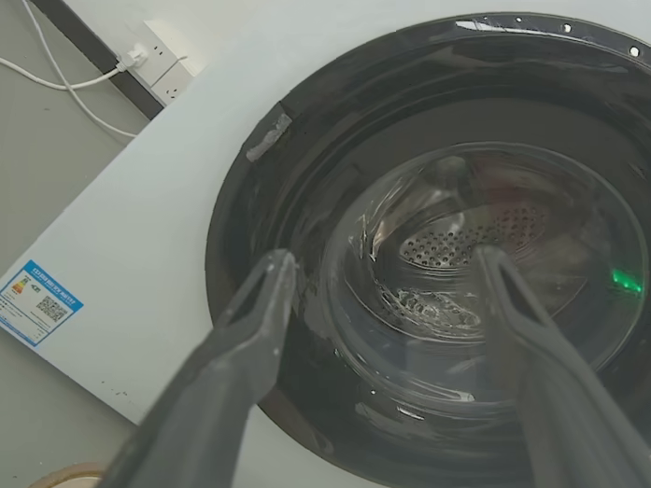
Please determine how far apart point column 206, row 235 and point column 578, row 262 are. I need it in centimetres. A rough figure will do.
36 cm
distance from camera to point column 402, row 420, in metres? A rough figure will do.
0.49 m
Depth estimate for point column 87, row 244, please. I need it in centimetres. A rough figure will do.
49 cm
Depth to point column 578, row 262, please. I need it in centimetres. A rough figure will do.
42 cm
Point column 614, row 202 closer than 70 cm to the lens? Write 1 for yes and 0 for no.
1
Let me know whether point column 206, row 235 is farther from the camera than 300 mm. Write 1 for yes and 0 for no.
1
